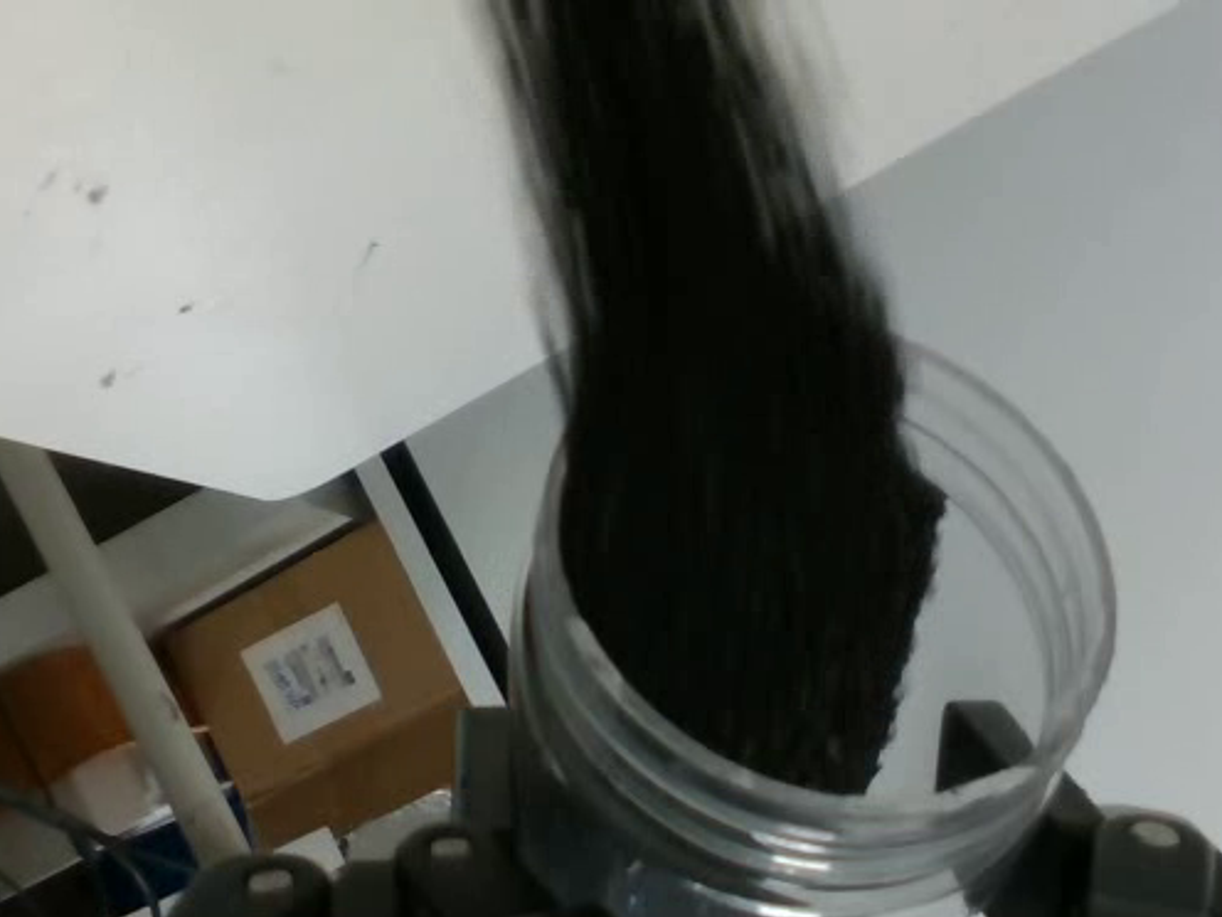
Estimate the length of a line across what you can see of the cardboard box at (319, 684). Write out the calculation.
Physical span ≈ 23.2 cm
Edges: (268, 581), (384, 813)
Span in the image = sqrt((384 - 268)^2 + (813 - 581)^2) = 259 px
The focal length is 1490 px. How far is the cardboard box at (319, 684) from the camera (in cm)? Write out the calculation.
Distance = focal length * physical span / span in the image = 1490 * 23.2 / 259 = 133.5 cm
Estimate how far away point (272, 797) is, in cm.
135.4
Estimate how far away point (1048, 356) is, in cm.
86.6
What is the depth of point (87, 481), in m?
1.380
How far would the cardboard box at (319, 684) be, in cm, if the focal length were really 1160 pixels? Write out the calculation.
Distance = focal length * physical span / span in the image = 1160 * 23.2 / 259 = 103.9 cm
